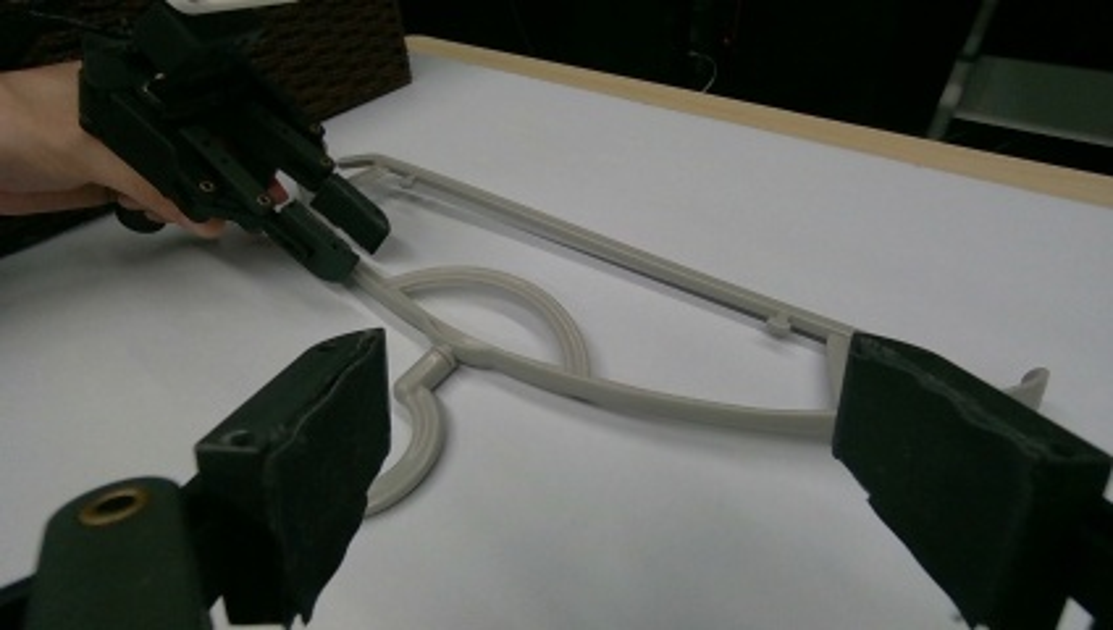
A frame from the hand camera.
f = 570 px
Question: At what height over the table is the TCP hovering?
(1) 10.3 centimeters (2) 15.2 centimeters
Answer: 1

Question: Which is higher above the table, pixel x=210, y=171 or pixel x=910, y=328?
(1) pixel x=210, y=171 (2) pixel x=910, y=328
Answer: 1

